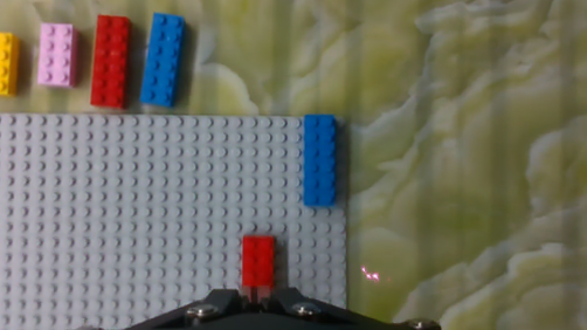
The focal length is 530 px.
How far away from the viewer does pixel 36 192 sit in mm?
271

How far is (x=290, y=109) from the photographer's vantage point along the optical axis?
0.939ft

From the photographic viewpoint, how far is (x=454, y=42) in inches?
11.62

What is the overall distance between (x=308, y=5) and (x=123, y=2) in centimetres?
10.0

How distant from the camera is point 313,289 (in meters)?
0.28

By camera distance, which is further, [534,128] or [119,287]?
[534,128]

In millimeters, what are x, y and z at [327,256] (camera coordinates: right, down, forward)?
(18, 49, 284)

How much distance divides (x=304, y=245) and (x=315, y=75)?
92mm

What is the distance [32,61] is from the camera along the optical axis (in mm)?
275

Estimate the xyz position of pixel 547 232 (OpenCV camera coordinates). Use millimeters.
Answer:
(137, 36, 297)

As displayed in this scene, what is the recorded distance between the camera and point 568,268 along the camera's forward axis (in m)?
0.30

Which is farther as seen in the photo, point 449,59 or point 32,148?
point 449,59

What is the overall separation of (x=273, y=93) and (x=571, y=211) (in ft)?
0.57

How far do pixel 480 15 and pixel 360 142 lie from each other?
0.10 m

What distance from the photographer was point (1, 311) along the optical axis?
0.885 ft

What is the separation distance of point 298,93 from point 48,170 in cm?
13.9

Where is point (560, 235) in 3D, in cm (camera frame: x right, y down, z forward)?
(14.4, 3.8, 29.7)

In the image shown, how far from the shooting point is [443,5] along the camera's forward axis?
29.5 centimetres

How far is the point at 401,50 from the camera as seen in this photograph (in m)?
0.29

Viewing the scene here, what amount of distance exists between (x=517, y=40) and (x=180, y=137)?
192 mm

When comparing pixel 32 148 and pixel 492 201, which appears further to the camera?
pixel 492 201
